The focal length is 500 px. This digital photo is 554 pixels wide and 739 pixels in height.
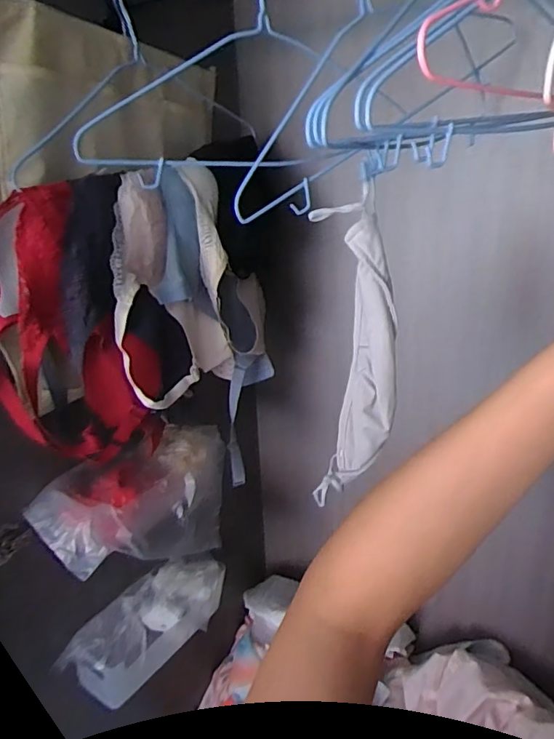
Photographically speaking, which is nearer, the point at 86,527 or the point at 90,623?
the point at 86,527

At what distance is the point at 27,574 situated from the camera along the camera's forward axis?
63.4cm

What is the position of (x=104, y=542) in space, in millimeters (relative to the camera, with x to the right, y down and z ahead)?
(-214, 214, 625)

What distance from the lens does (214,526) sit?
2.460 ft

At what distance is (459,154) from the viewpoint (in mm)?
691

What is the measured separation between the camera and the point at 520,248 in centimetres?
73.1

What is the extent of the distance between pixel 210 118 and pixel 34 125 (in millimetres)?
307

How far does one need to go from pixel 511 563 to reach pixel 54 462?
750 millimetres

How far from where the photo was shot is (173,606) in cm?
79.7

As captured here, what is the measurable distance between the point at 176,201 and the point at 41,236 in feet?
0.582

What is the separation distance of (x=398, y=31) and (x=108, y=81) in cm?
37.5

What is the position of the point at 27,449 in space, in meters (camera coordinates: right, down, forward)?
(-0.300, 0.096, 0.607)

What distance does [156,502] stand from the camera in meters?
0.697

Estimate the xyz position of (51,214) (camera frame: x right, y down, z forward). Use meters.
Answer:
(-0.225, -0.155, 0.504)

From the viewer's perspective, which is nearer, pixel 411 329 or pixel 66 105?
pixel 66 105

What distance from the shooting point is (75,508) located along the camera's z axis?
2.041 ft

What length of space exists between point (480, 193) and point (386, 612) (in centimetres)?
61.1

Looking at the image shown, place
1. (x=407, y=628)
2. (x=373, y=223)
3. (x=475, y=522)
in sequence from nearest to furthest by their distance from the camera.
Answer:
(x=475, y=522) < (x=373, y=223) < (x=407, y=628)

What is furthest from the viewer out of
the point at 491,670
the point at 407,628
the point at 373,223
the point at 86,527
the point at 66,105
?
the point at 407,628

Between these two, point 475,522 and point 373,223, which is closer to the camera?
point 475,522

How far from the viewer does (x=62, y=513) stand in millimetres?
620

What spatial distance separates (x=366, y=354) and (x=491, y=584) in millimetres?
682

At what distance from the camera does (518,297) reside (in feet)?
2.498
